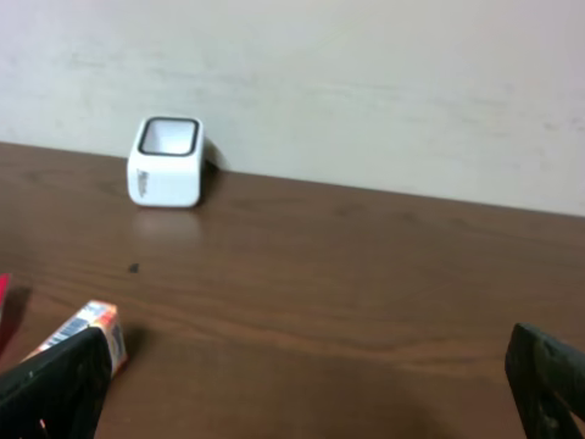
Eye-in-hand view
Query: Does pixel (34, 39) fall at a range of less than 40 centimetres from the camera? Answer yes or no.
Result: No
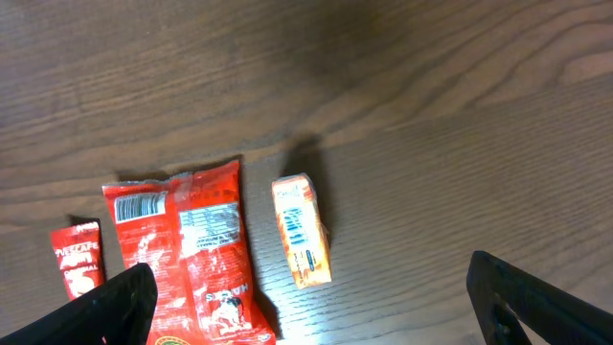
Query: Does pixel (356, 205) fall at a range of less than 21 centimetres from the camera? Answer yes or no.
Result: No
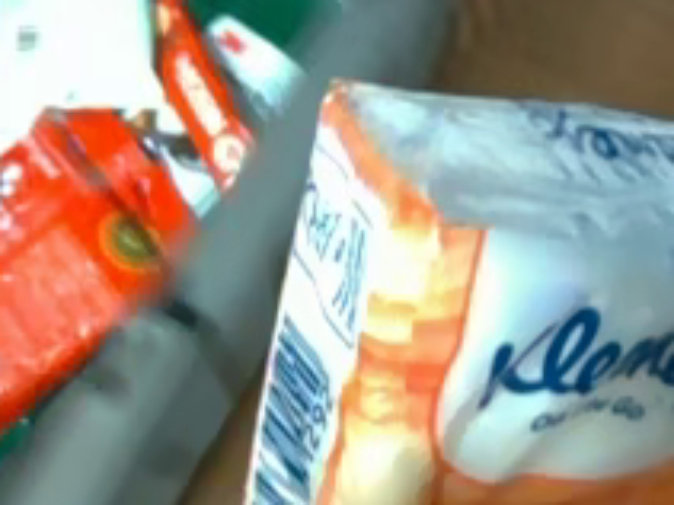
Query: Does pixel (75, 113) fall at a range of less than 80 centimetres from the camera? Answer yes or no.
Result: Yes
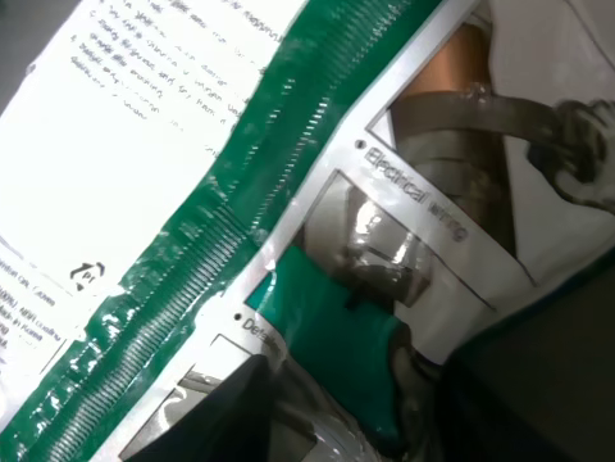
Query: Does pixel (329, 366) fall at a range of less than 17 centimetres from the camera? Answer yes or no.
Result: Yes
